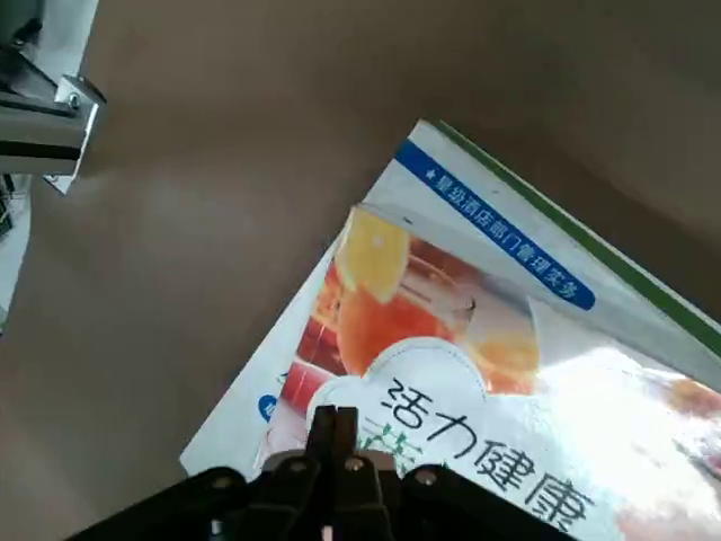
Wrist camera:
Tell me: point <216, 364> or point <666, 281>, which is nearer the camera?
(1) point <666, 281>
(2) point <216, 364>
(1)
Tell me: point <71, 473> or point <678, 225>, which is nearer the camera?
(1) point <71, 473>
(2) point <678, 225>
(2)
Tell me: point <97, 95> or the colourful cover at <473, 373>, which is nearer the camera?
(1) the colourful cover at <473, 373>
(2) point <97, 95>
(1)
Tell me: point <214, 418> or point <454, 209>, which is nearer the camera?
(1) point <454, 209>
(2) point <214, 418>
(1)
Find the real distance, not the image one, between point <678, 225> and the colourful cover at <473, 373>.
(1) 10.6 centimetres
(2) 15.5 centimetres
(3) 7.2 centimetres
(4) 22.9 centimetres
(1)
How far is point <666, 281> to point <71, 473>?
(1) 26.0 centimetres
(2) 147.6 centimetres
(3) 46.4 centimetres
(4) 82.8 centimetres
(3)
